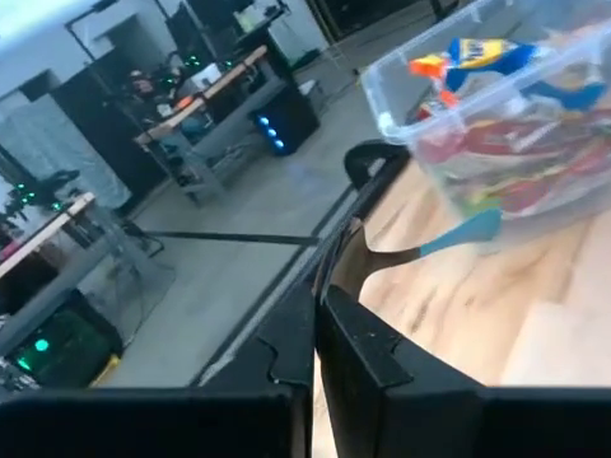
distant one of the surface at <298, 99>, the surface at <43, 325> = the surface at <298, 99>
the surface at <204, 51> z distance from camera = 4.17 meters
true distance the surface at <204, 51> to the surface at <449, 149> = 4.38 meters
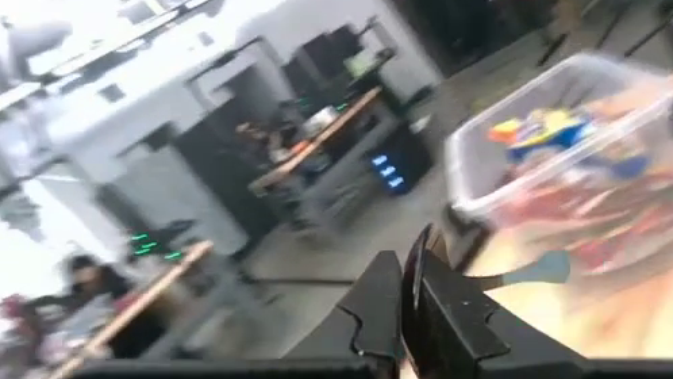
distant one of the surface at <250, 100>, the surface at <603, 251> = the surface at <250, 100>
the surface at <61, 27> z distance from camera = 3.77 meters
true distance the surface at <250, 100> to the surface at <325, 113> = 0.73 meters
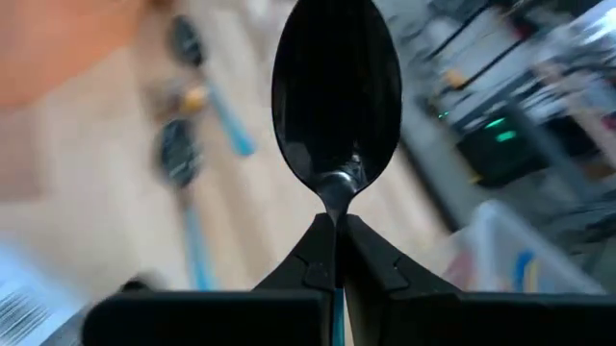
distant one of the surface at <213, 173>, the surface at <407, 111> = the surface at <407, 111>
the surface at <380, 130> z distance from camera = 0.10 meters
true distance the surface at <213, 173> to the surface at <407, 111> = 2.73 meters
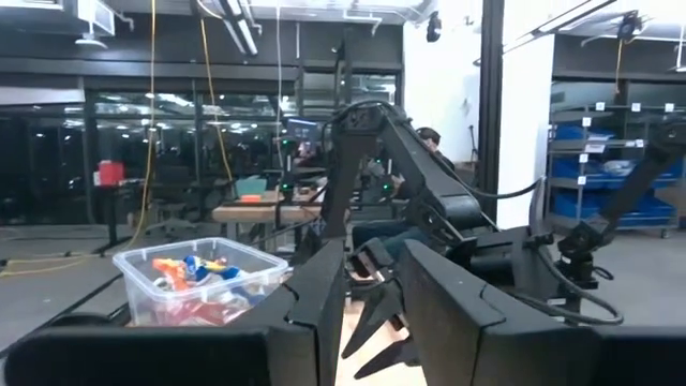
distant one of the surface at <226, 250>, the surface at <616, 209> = the surface at <616, 209>
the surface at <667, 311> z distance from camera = 2.61 meters
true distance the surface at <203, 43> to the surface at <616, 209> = 4.78 meters
